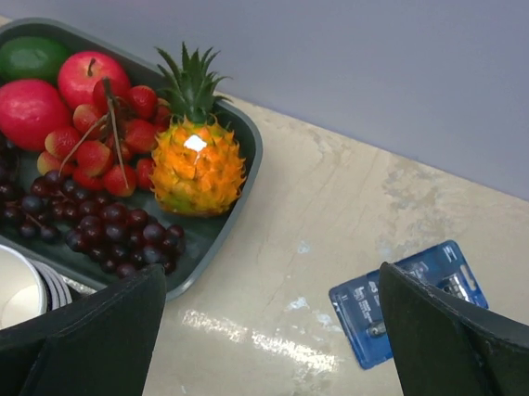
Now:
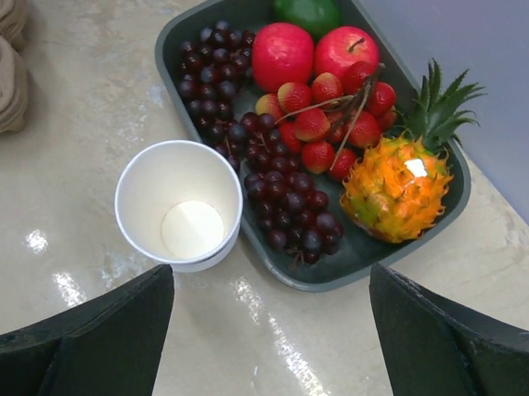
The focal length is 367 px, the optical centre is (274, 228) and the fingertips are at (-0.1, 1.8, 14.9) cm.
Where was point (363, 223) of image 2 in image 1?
[187, 213]
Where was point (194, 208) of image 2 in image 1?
[27, 294]
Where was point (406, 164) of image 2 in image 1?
[185, 145]
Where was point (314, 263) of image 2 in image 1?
[174, 270]
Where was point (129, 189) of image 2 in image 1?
out of view
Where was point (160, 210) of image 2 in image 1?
out of view
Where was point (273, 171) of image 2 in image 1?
[84, 217]
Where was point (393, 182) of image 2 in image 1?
[183, 166]
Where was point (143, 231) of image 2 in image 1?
out of view
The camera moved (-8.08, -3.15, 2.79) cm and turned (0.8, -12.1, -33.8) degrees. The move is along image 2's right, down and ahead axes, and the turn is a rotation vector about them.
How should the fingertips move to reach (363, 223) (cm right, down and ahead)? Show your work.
Same point in image 1: (187, 213)
Lens distortion: small
Without the rotation = (187, 213) rotated by (-0.8, 12.1, 33.8) degrees = (283, 195)
Parallax in x = 283 - 363 = -80 px
Pixels from centre = 283 - 274 = 9 px
Depth = (focal length · move right - pixels from centre · move ahead) / parallax = (367 · (-8.08) - 9 · 2.79) / (-80) = (-2965.36 - 25.11) / (-80) = -2990.47 / (-80) = 37.4 cm
Right of the camera = (x - centre x) · depth / focal length = (363 - 274) · 37.4 / 367 = 9.1 cm
Down from the camera = (y - centre y) · depth / focal length = (223 - 228) · 37.4 / 367 = -0.5 cm
Offset = (right, down, depth) - fingertips = (9.1, -0.5, 37.4) - (-0.1, 1.8, 14.9) = (9.2, -2.3, 22.5) cm
Would the fingertips close on that exact spot? no
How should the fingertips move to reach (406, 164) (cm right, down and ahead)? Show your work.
Same point in image 1: (185, 145)
Lens distortion: small
Without the rotation = (185, 145) rotated by (-0.8, 12.1, 33.8) degrees = (318, 138)
Parallax in x = 318 - 406 = -88 px
Pixels from centre = 318 - 274 = 44 px
Depth = (focal length · move right - pixels from centre · move ahead) / parallax = (367 · (-8.08) - 44 · 2.79) / (-88) = (-2965.36 - 122.76) / (-88) = -3088.12 / (-88) = 35.1 cm
Right of the camera = (x - centre x) · depth / focal length = (406 - 274) · 35.1 / 367 = 12.6 cm
Down from the camera = (y - centre y) · depth / focal length = (164 - 228) · 35.1 / 367 = -6.1 cm
Offset = (right, down, depth) - fingertips = (12.6, -6.1, 35.1) - (-0.1, 1.8, 14.9) = (12.7, -7.9, 20.2) cm
Would the fingertips close on that exact spot? no
